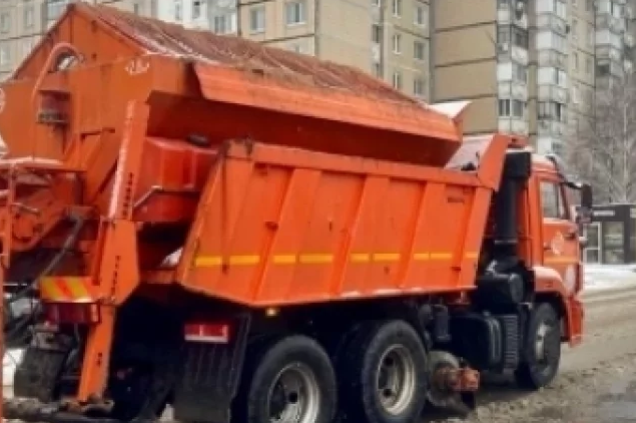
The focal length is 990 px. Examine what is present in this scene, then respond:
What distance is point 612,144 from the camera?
5522cm

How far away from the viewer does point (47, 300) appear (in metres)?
6.89

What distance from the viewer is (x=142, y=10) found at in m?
66.2

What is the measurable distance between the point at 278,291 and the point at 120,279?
132 cm

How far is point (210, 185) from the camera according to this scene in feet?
22.4

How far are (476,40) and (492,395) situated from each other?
57843mm

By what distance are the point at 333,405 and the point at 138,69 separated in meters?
3.06

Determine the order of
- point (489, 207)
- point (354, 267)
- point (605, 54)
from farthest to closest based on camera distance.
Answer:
point (605, 54) > point (489, 207) > point (354, 267)

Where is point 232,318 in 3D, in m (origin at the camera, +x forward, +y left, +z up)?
(7.26, 0.61, -0.77)

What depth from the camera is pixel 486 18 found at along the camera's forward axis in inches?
2603

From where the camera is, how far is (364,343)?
27.7ft

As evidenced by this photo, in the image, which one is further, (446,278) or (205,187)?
(446,278)

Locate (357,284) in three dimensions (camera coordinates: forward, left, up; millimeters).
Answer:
(8202, -326, -598)

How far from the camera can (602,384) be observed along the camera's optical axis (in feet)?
38.4

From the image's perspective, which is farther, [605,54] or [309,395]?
[605,54]

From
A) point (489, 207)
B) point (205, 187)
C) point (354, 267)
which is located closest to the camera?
point (205, 187)

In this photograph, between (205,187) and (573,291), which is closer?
(205,187)

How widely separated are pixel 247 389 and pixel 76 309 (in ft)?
4.66

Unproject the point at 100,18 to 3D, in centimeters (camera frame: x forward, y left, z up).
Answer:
(780, 169, 151)

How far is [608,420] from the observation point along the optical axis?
31.3ft

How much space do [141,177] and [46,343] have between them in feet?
5.40

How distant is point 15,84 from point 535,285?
5961 mm

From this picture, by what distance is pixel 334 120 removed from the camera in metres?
8.14
